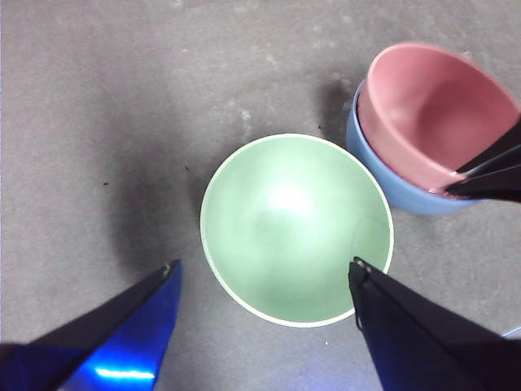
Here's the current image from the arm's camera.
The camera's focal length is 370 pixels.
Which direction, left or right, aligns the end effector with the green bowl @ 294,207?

right

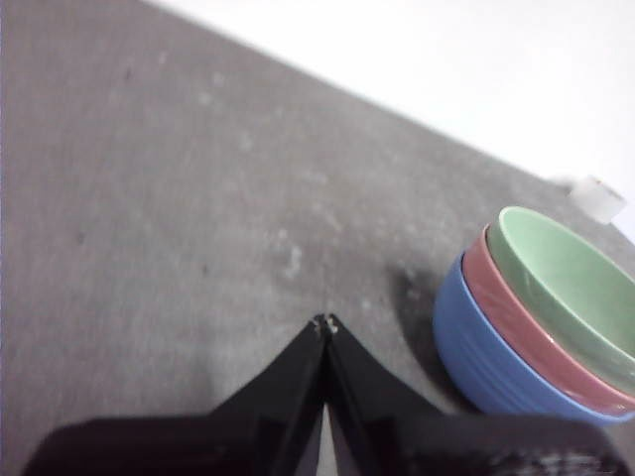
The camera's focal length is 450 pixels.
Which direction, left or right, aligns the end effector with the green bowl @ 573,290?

right

